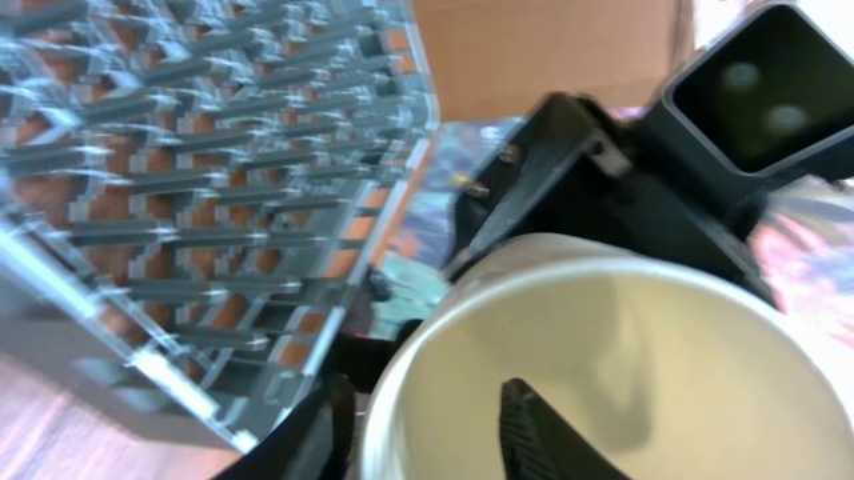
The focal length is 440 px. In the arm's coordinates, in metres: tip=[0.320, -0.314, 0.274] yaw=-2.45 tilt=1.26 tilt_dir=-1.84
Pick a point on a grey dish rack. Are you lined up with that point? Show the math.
Grey dish rack: pixel (218, 122)
Where the gripper would land if it went straight down: left of the image
Gap right in the image ≈ 0.177 m
Gap up in the image ≈ 0.169 m
Image right, in the arm's axes = (cos(yaw), sin(yaw)) = (cos(-2.45), sin(-2.45)) = (-0.770, -0.638)
Image up, in the arm's axes = (-sin(yaw), cos(yaw)) = (0.638, -0.770)
Move = gap right * image right + gap up * image up = 0.177 * (-0.770, -0.638) + 0.169 * (0.638, -0.770) = (-0.028, -0.243) m
Target = tip + move = (0.320, -0.314) + (-0.028, -0.243) = (0.292, -0.557) m
Distance to move = sqrt((-0.028)^2 + (-0.243)^2) = 0.245 m
Lined up (within 0.02 m)? 0.245 >= 0.02, so no
